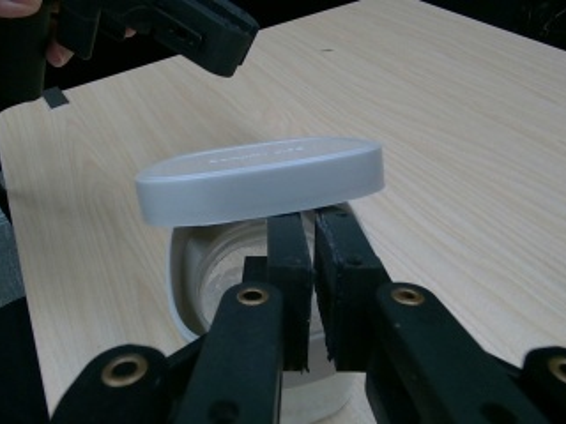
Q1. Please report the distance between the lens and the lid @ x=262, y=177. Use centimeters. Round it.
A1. 9cm

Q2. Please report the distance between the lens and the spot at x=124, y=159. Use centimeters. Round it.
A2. 35cm

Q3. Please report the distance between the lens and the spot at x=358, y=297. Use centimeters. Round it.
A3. 8cm

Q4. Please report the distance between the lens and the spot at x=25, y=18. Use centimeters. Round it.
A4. 19cm

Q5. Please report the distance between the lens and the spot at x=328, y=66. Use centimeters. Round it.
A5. 45cm

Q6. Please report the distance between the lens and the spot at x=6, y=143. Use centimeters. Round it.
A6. 37cm

